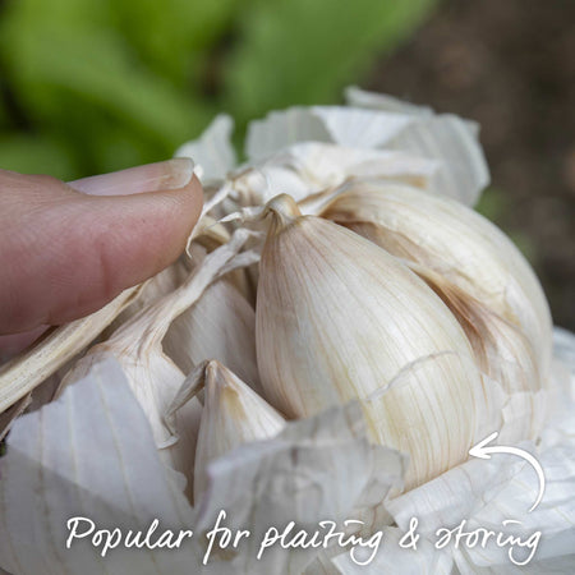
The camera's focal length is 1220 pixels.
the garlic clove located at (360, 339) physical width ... 2 cm
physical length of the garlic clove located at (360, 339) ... 3 cm
